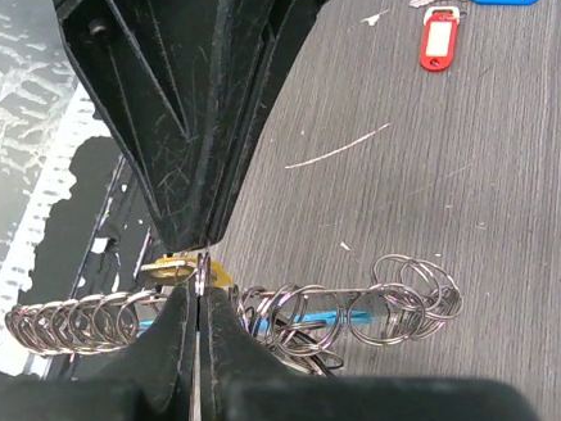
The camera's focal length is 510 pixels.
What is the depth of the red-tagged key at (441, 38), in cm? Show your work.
Actual size ≈ 2.3 cm
Endpoints: (422, 37), (455, 40)
Apparent size = √((455 - 422)² + (40 - 37)²) = 33 px
Depth = focal length × actual size / apparent size = 510 × 2.3 / 33 = 35.5 cm
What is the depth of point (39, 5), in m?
0.481
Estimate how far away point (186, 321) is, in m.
0.112
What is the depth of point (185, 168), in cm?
14.8
